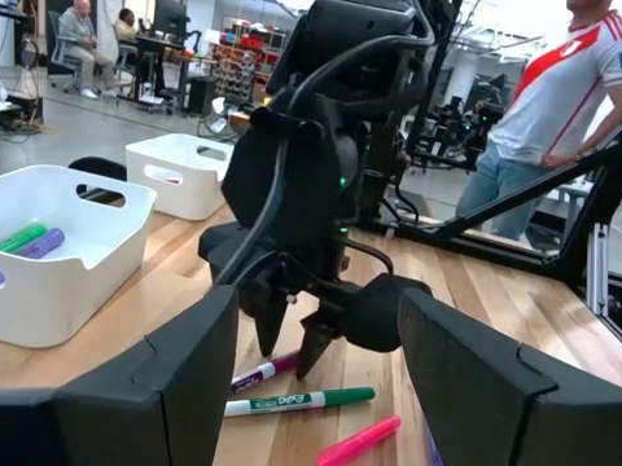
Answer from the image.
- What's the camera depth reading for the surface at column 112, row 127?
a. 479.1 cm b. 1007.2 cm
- a
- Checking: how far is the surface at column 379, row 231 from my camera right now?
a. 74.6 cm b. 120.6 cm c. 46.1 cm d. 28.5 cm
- a
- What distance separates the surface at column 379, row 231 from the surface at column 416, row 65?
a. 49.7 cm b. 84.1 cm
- a
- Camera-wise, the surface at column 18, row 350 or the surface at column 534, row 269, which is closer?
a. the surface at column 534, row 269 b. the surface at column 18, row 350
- b
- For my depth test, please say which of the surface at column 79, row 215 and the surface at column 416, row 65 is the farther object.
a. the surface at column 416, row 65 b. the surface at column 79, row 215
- b
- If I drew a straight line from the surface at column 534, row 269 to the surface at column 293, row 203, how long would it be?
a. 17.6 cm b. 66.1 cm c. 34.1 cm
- b
